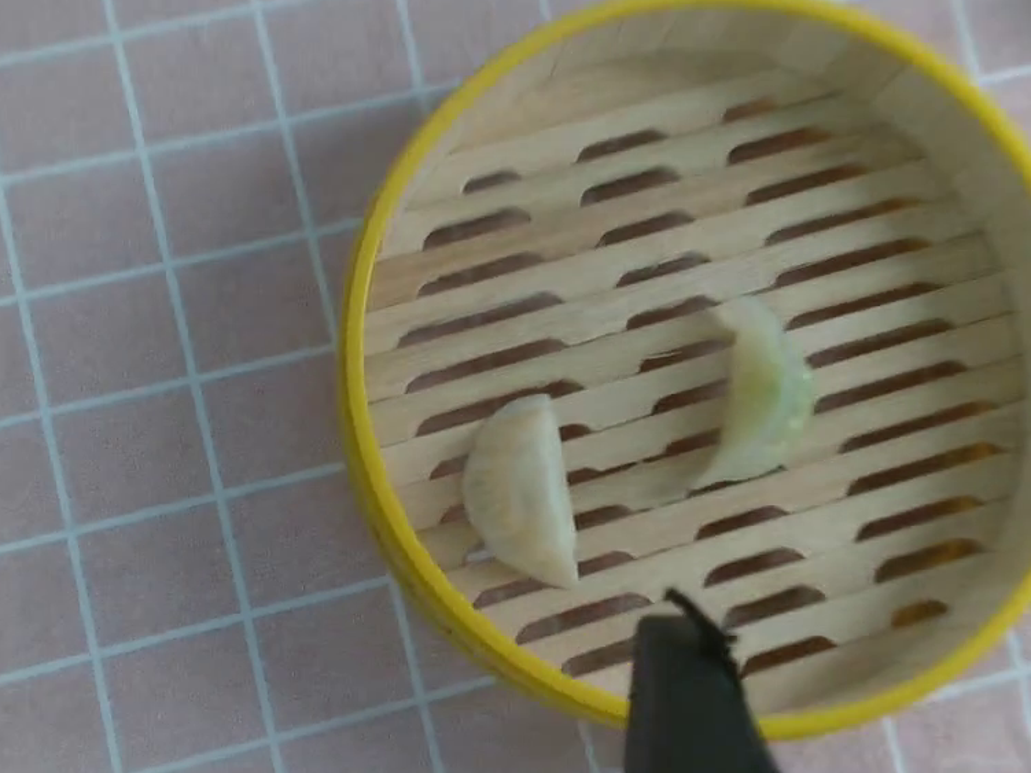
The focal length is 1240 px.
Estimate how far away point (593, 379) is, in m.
0.39
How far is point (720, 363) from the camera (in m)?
0.39
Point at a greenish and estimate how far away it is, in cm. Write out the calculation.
Position in the image: (761, 393)
Edge pixels: (749, 477), (771, 310)
Size in pixels = √((771 − 749)² + (477 − 310)²) = 168 px
Physical size ≈ 5.2 cm
Distance = focal length × physical size ÷ size in pixels = 1240 × 5.2 ÷ 168 = 38.4 cm
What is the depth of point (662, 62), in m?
0.40
